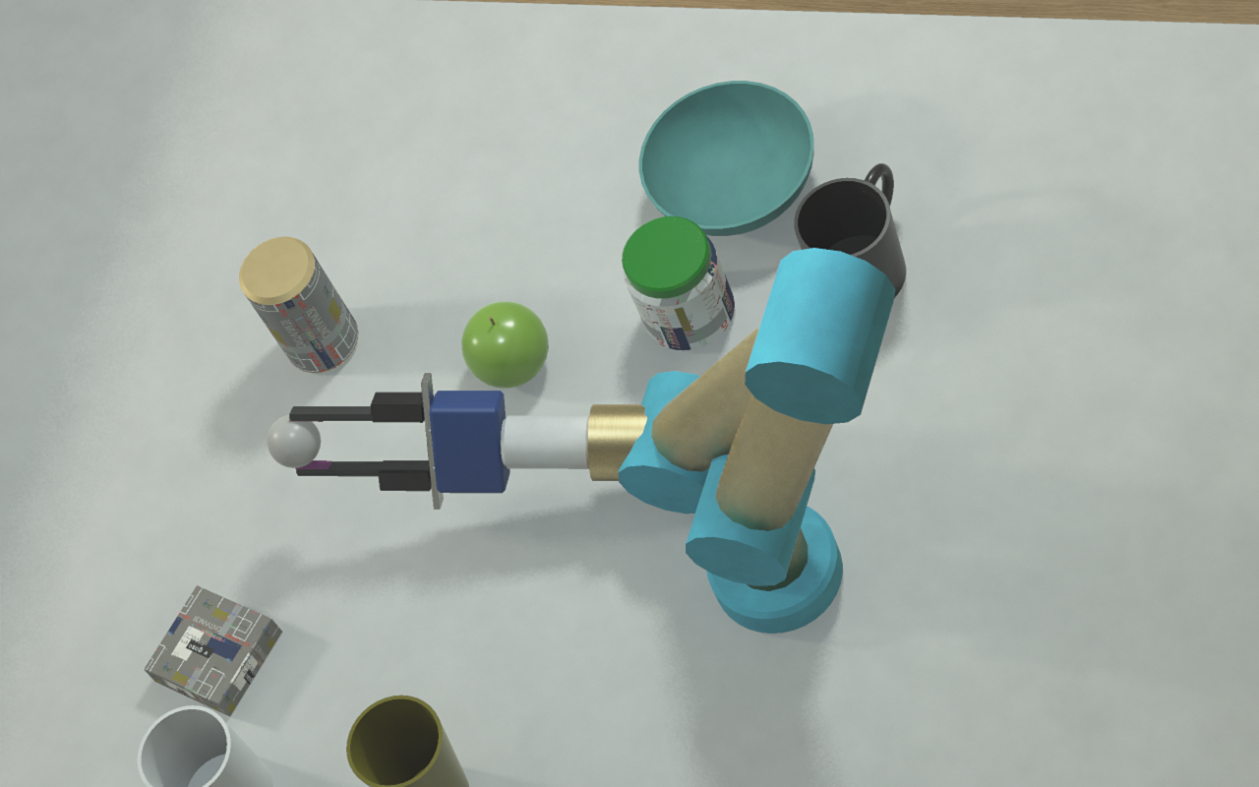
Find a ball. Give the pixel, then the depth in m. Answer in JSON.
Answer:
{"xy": [293, 442], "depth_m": 2.113}

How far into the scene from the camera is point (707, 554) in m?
1.976

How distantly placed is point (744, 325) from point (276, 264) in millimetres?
390

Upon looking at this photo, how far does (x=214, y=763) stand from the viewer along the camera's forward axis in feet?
6.941

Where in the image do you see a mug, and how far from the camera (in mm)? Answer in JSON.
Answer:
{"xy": [854, 221], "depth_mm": 2200}

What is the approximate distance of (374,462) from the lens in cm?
214.1

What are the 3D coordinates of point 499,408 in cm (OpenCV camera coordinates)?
(-10.2, 1.2, 208.8)

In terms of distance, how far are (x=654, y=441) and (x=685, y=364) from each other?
15.8cm

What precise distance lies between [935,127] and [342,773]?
735mm

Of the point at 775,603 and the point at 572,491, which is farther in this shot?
the point at 572,491

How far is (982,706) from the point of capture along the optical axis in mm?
1989

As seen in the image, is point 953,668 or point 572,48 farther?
point 572,48

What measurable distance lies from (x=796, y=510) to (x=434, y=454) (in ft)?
1.026

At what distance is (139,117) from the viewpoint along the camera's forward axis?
2.479 metres

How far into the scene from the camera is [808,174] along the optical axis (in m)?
2.209

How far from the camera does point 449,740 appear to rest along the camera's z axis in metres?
1.999

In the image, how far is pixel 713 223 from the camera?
225.5 centimetres

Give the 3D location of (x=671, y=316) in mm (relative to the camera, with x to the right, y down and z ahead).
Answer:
(34, -63, 2155)

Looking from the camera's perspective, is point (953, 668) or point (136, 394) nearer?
point (953, 668)
